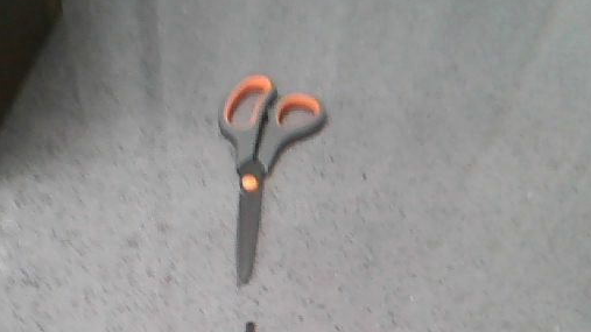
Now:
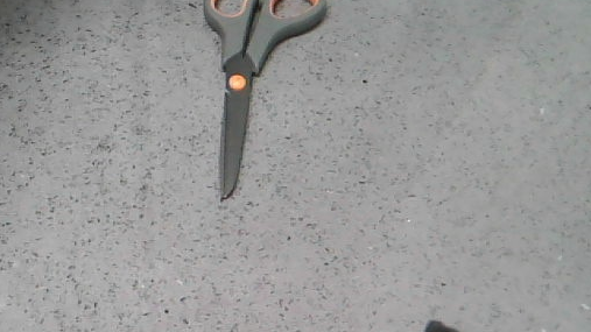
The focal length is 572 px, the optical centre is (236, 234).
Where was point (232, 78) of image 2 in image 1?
[245, 179]
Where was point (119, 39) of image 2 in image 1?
[145, 150]
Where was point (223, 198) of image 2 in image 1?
[239, 284]
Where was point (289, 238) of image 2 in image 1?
[301, 318]
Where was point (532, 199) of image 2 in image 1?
[526, 275]
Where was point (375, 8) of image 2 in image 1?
[370, 113]
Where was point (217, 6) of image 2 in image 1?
[230, 120]
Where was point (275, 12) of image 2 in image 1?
[281, 122]
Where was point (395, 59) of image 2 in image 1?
[390, 156]
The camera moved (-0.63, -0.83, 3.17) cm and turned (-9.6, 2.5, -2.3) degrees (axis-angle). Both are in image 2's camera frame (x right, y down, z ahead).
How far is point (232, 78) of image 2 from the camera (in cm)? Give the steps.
Same point in image 1: (245, 179)
Lens distortion: small
Corrected for the turn = (245, 179) rotated by (9.6, -2.5, 2.3) degrees = (224, 80)
Shift in x = 224 - 232 = -8 px, too small to triangulate
Depth ≈ 34.3 cm
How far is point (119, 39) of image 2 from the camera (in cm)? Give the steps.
Same point in image 1: (145, 150)
Lens distortion: small
Corrected for the turn = (145, 150) rotated by (9.6, -2.5, 2.3) degrees = (121, 43)
Shift in y = 43 - 39 = 4 px, too small to triangulate
Depth ≈ 36.0 cm
